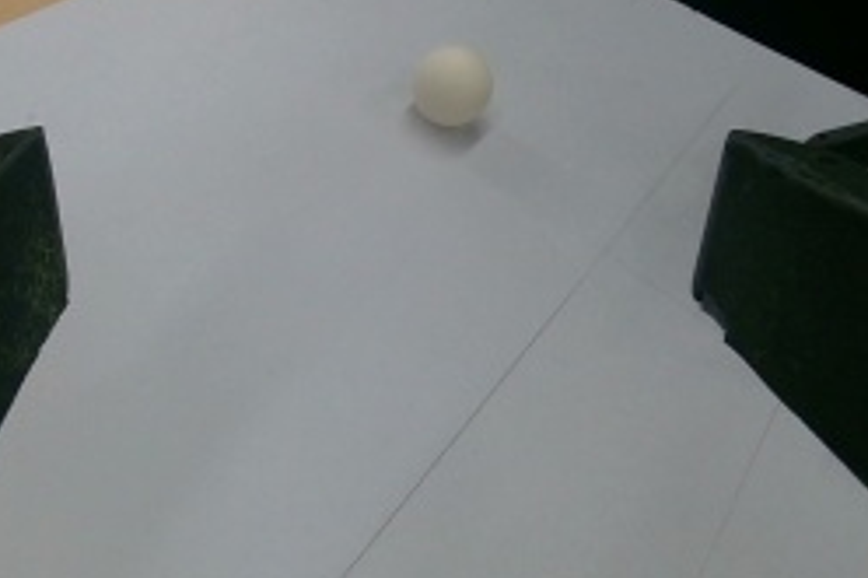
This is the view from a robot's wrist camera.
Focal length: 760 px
How much is the width of the white ball?

Around 37 mm.

How far does the white ball lie from the point of view of this shot?

Around 363 mm.

